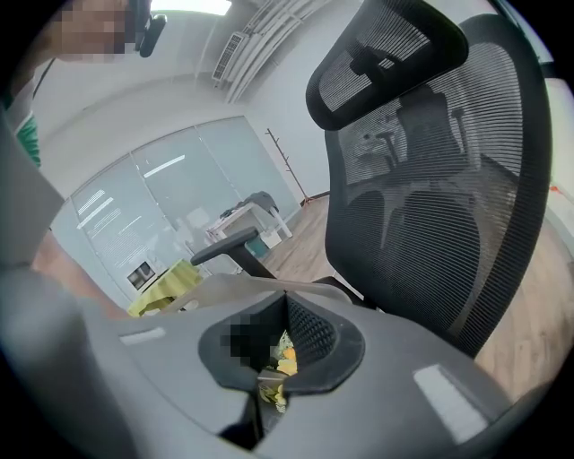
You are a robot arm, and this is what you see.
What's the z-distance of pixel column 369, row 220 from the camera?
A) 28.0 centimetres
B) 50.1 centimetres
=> A) 28.0 centimetres
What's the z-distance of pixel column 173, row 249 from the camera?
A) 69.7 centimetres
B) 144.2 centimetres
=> B) 144.2 centimetres
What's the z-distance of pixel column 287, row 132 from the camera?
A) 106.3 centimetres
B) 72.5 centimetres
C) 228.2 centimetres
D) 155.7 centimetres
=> C) 228.2 centimetres
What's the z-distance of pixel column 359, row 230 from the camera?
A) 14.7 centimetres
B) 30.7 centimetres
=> B) 30.7 centimetres
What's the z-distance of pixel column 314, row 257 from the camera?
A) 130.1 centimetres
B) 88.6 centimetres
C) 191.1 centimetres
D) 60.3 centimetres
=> A) 130.1 centimetres
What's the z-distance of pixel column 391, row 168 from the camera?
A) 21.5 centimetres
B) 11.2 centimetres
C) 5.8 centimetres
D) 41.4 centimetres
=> A) 21.5 centimetres
